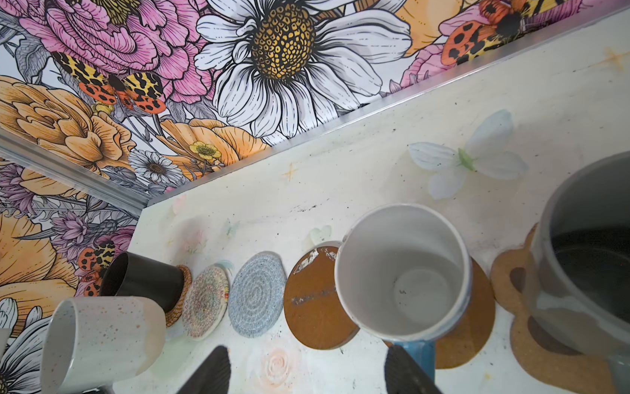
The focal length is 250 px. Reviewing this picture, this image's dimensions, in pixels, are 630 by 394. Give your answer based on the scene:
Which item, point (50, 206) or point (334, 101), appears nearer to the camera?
point (334, 101)

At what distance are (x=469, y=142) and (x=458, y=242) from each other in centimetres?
19.2

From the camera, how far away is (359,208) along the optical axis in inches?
12.91

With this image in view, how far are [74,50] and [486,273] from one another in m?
0.595

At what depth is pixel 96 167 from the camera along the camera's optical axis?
0.624 meters

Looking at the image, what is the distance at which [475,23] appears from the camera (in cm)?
32.9

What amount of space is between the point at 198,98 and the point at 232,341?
37.0 cm

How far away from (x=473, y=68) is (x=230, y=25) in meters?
0.317

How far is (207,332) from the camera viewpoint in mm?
359

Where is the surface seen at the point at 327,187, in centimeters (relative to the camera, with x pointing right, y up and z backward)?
(1.8, 1.1, -37.2)

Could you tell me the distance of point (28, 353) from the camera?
1.600ft

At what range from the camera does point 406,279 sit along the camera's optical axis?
9.43 inches

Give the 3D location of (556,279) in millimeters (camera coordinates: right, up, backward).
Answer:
(109, -35, -115)

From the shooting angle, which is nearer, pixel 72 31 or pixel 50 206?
pixel 72 31

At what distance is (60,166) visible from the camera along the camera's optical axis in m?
0.596

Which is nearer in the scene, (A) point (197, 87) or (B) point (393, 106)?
(B) point (393, 106)

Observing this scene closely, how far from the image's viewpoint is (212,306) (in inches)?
14.84
